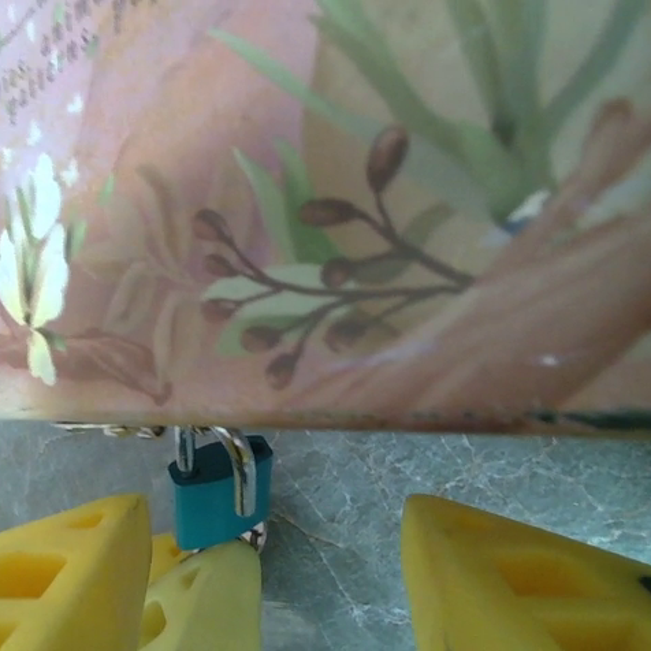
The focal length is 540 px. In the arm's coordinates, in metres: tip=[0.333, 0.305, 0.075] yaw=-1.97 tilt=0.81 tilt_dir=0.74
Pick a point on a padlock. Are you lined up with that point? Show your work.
Padlock: pixel (222, 479)
Going straight down, the gripper lands at: (430, 435)
Error right in the picture ≈ -0.031 m
Error up in the picture ≈ -0.007 m
Picture right, in the arm's axes = (cos(yaw), sin(yaw)) = (cos(-1.97), sin(-1.97)) = (-0.389, -0.921)
Picture up, in the arm's axes = (-sin(yaw), cos(yaw)) = (0.921, -0.389)
Move = error right × picture right + error up × picture up = -0.031 × (-0.389, -0.921) + (-0.007) × (0.921, -0.389) = (0.006, 0.031) m
Target = tip + move = (0.333, 0.305) + (0.006, 0.031) = (0.339, 0.336) m
Length of the move = √(0.006² + 0.031²) = 0.032 m
Lined up (within 0.02 m)? 0.032 ≥ 0.02, so no
